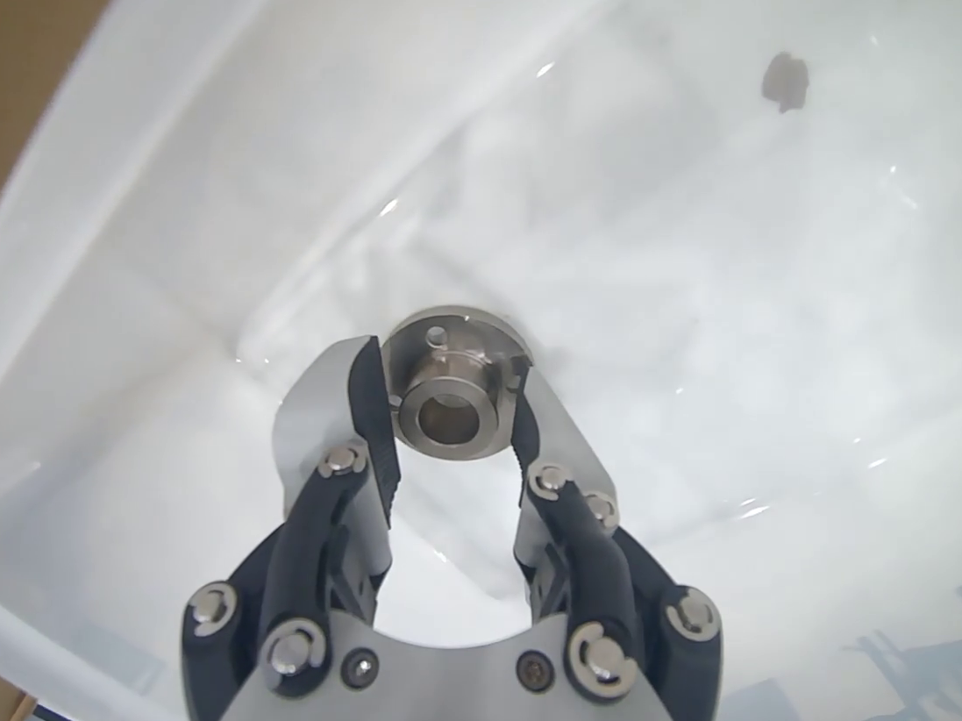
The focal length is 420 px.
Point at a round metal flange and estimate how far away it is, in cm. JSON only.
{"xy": [447, 360], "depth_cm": 13.5}
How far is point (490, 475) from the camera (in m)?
0.16
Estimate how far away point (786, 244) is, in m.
0.12
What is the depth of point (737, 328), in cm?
12.8
